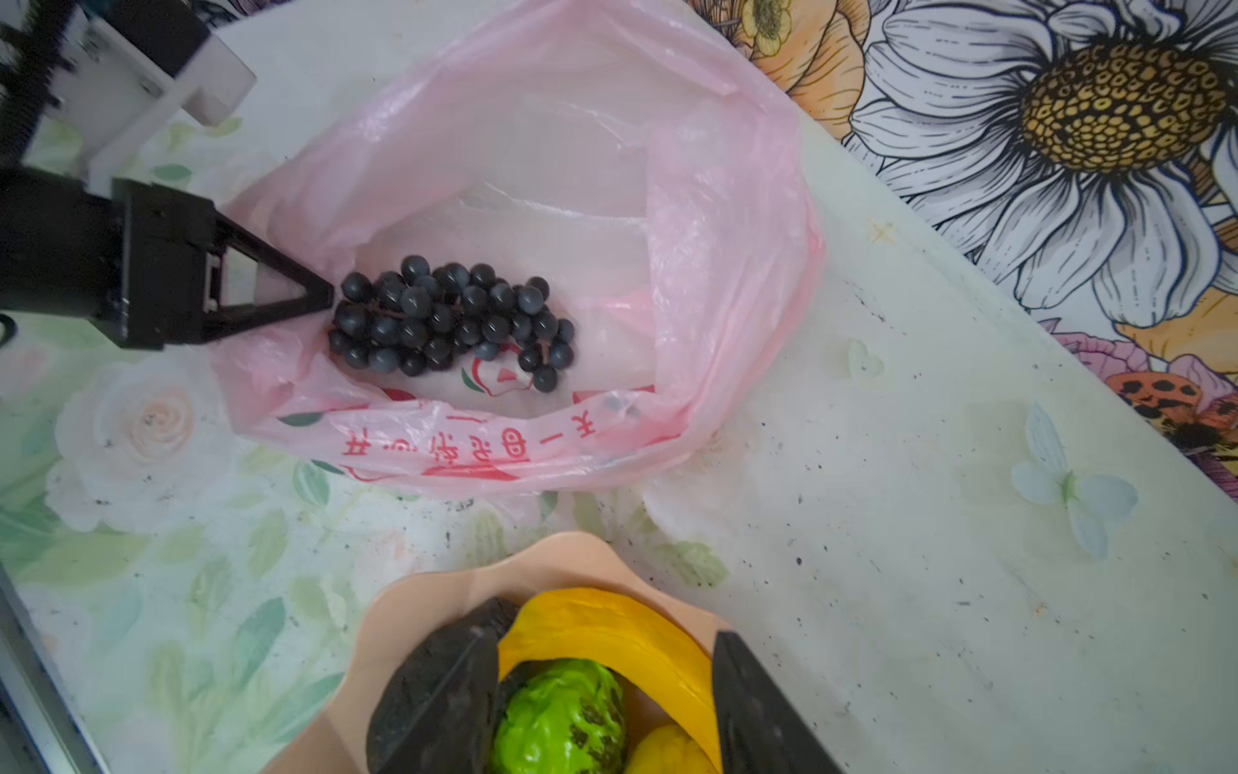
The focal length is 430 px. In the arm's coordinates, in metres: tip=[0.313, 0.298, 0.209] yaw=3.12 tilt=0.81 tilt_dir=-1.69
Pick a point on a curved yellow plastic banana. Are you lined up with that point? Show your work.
Curved yellow plastic banana: at (595, 624)
Where the gripper would land if lowered vertically: (575, 611)
Offset right in the image ≈ 0.010 m
Offset up in the image ≈ -0.006 m
Image right, in the arm's axes = (cos(yaw), sin(yaw)) = (cos(3.12), sin(3.12)) = (-1.000, 0.022)
Image up, in the arm's axes = (-sin(yaw), cos(yaw)) = (-0.022, -1.000)
Move = offset right × image right + offset up × image up = 0.010 × (-1.000, 0.022) + (-0.006) × (-0.022, -1.000) = (-0.010, 0.006) m
Goal = tip + move = (0.313, 0.298) + (-0.010, 0.006) = (0.303, 0.304) m
Distance to move = √((-0.010)² + 0.006²) = 0.012 m
Lined up (within 0.02 m)? 0.012 < 0.02, so yes
